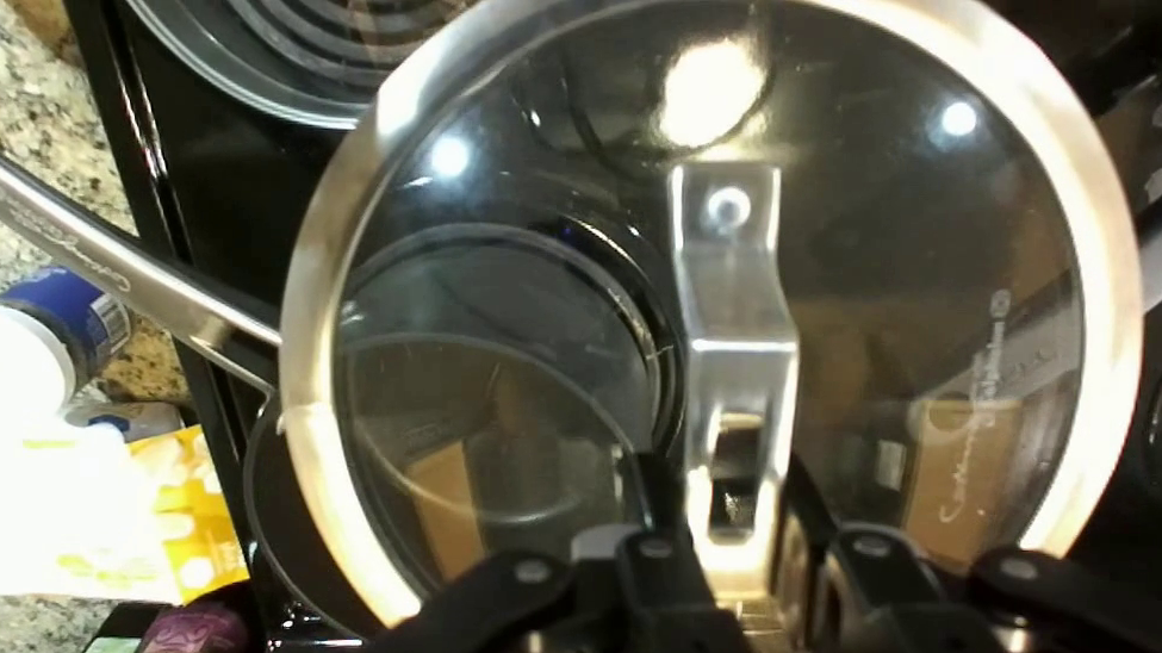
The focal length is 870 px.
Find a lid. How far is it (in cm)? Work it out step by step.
Pixel: (718, 234)
Opposite edges: (282, 323), (1136, 263)
Apparent span = sqrt((1136 - 282)**2 + (323 - 263)**2) = 856 px
Actual span ~ 17.7 cm
Distance = focal length * actual span / apparent span = 870 * 17.7 / 856 = 18.0 cm
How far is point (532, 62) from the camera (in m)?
0.173
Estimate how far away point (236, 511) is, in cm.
52.6
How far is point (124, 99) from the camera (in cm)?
40.5
